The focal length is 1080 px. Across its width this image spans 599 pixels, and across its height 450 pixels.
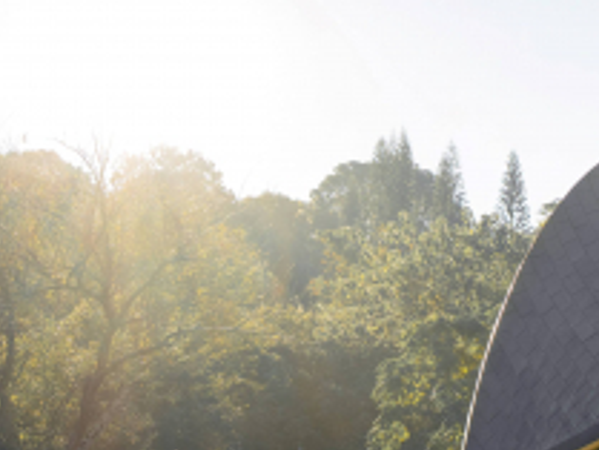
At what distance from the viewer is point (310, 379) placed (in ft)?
120

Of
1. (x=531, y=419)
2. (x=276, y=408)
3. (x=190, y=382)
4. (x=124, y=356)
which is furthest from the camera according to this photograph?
(x=276, y=408)

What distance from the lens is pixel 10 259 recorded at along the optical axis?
15016 millimetres

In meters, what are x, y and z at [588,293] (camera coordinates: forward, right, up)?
(13.60, 3.73, -0.88)

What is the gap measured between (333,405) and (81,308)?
22578mm

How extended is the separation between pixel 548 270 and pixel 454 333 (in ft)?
28.8

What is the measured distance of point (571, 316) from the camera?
44.0 feet

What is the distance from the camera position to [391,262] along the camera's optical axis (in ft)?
86.3

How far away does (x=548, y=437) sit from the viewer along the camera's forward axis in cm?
1218

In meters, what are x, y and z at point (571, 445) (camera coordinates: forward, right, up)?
(11.59, 2.97, -2.38)

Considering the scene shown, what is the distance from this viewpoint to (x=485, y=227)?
86.5 feet

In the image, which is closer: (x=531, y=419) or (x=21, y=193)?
(x=531, y=419)

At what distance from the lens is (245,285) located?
17.5 m

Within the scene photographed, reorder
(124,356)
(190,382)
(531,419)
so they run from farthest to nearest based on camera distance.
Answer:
(190,382)
(124,356)
(531,419)

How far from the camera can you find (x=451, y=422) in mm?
23113

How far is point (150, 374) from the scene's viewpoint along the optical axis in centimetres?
1616

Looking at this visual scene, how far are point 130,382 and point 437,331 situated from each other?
9073 mm

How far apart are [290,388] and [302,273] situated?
2783 cm

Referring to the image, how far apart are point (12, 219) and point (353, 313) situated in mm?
14467

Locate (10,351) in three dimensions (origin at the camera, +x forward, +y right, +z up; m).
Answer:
(14.57, -3.72, -1.63)

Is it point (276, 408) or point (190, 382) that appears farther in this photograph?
point (276, 408)

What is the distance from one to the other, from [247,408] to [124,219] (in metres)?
21.3

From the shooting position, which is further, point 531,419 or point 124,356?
point 124,356
